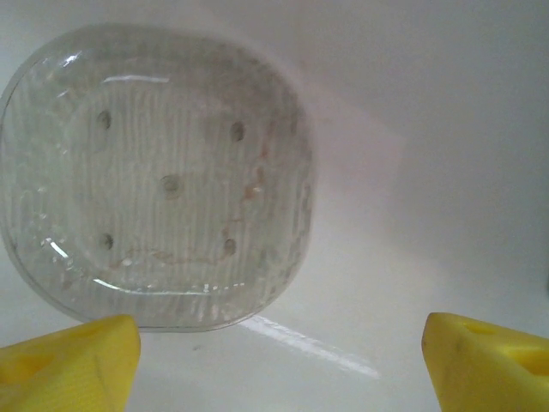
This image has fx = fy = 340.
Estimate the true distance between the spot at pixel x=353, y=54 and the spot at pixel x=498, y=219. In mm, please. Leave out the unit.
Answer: 134
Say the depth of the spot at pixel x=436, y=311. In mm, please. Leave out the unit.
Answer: 213
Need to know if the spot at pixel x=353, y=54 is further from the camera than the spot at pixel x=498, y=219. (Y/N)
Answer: N
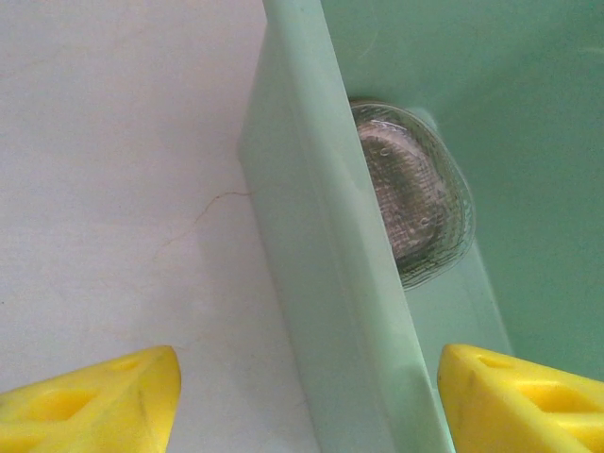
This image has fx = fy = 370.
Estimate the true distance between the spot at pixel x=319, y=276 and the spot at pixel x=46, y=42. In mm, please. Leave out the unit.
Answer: 261
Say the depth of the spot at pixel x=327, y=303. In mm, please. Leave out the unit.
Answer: 175
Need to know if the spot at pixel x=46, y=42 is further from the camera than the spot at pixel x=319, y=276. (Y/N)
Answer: Y
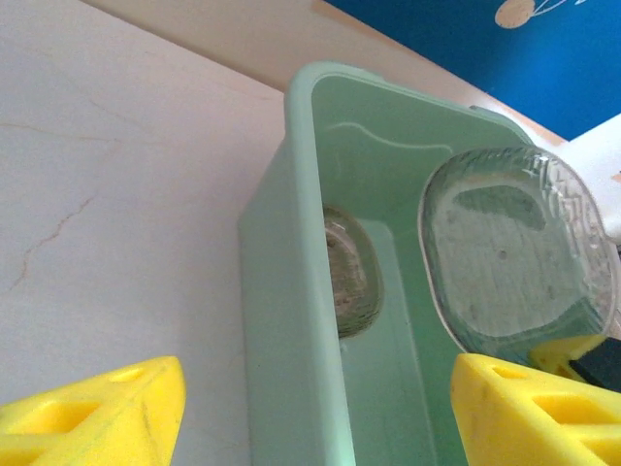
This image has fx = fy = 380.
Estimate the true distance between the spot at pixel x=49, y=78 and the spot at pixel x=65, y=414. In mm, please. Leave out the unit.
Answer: 396
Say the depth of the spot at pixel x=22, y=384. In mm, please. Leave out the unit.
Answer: 269
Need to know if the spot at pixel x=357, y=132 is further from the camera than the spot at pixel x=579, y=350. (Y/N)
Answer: Y
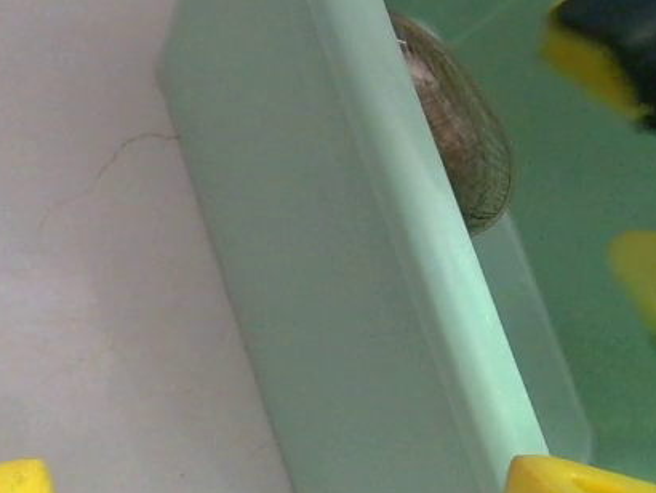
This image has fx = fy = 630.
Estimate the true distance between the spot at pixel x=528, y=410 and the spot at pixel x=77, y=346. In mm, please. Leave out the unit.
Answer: 205
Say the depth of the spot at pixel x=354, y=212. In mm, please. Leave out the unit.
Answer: 187
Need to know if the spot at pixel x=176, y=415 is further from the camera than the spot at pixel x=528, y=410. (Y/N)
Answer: Y
